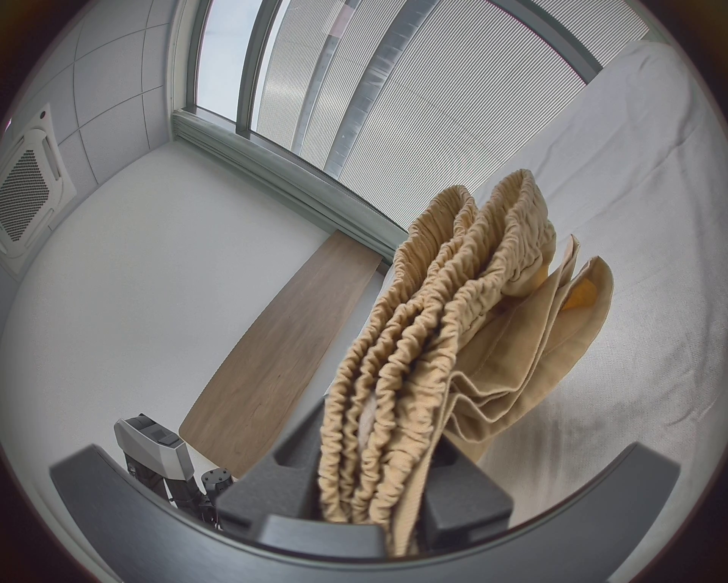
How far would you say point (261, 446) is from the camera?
0.655m

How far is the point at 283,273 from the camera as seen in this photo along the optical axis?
44.45 inches

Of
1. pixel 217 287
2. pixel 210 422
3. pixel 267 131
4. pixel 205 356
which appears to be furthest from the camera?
pixel 267 131

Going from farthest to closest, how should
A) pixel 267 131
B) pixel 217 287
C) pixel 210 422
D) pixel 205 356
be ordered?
pixel 267 131 > pixel 217 287 > pixel 205 356 > pixel 210 422

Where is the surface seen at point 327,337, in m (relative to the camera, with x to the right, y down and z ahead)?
(-0.185, 0.238, 1.003)

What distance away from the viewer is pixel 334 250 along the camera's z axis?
4.189 ft

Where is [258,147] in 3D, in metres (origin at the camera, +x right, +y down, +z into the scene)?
(-0.729, -1.002, 1.070)

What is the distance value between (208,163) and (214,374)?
67.14 inches

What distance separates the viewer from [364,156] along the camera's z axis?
1040mm

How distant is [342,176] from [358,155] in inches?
7.68

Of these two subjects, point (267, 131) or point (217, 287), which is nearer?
point (217, 287)

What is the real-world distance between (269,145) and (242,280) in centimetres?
103.1

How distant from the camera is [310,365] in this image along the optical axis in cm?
90.6

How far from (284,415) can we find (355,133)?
1.513m

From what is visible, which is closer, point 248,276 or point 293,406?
point 293,406

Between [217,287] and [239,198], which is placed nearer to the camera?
[217,287]

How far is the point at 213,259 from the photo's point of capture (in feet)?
3.236

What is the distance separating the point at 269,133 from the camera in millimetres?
1142

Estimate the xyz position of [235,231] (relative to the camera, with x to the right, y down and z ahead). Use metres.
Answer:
(-0.834, -0.393, 1.117)

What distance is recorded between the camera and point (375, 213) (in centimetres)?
119.3

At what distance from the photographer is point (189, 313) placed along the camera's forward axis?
82.0cm

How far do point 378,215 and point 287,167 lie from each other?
68.6cm

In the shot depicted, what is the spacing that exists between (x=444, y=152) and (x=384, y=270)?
813 millimetres
